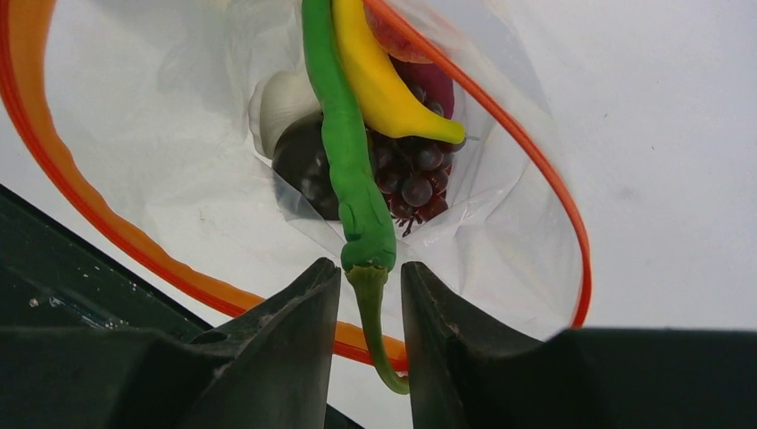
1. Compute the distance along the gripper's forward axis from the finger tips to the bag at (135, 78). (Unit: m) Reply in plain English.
The axial distance from the jaws to the bag at (135, 78) is 0.191 m.
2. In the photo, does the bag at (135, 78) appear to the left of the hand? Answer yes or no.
Yes
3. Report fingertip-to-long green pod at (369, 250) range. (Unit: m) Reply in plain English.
The long green pod at (369, 250) lies roughly 0.005 m from the fingertips.
